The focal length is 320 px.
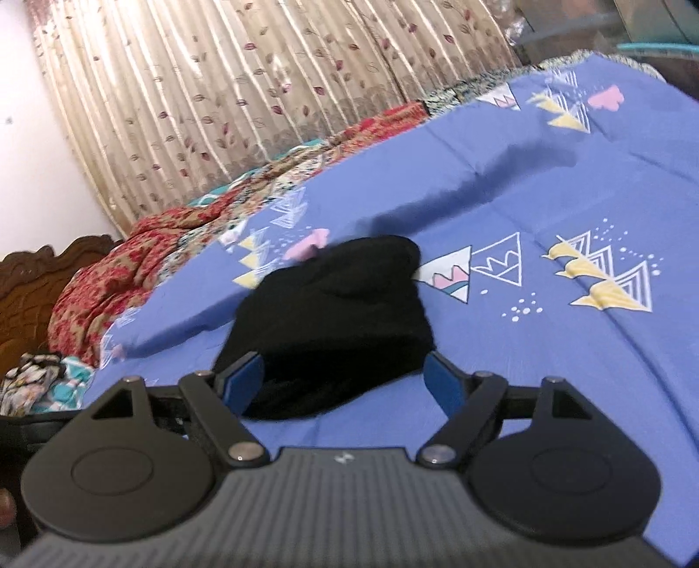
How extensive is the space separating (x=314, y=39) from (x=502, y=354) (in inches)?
48.64

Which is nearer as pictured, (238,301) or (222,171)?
(238,301)

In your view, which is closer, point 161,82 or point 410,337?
point 410,337

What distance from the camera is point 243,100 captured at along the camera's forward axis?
1075 mm

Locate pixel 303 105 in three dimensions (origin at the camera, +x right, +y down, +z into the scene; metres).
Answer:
(-0.151, -0.670, 1.117)

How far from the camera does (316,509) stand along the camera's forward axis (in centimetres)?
4.2

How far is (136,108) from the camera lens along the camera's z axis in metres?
1.07

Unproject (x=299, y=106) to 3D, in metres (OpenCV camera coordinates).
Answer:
(-0.167, -0.665, 1.118)

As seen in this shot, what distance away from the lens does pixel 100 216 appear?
1.26 m

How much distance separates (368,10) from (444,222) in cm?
102.0

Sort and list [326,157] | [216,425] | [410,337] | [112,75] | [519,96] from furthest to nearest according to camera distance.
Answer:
1. [112,75]
2. [326,157]
3. [519,96]
4. [410,337]
5. [216,425]

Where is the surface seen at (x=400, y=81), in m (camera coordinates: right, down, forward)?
(0.217, -0.755, 1.057)

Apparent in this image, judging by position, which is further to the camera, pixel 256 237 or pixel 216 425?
pixel 256 237

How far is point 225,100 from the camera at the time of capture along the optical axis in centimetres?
106.8

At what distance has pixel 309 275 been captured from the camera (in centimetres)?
36.1

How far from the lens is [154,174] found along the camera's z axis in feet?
4.00

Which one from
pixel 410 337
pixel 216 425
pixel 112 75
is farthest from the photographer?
pixel 112 75

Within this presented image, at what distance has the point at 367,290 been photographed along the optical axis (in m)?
0.30

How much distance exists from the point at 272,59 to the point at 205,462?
1317mm

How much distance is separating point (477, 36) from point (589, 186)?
1039 millimetres

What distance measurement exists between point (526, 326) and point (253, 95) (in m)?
1.23

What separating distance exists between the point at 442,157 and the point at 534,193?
0.16m

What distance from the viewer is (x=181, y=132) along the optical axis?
3.709 feet
